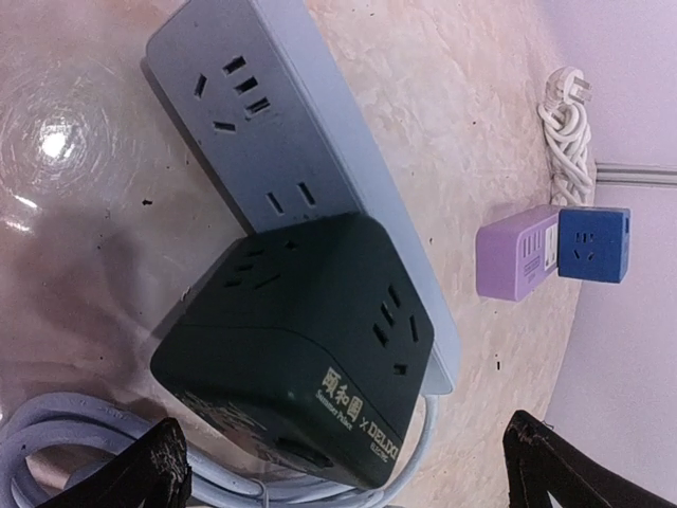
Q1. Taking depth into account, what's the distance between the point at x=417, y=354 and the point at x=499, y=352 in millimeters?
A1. about 228 mm

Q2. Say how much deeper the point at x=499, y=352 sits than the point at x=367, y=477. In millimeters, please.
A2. about 211 mm

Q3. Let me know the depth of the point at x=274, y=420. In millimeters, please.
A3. about 69 mm

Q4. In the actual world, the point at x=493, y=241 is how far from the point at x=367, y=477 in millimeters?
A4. about 188 mm

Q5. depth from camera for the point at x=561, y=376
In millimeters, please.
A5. about 532 mm

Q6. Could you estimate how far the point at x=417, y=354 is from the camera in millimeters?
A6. about 104 mm

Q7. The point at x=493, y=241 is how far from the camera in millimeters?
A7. about 231 mm

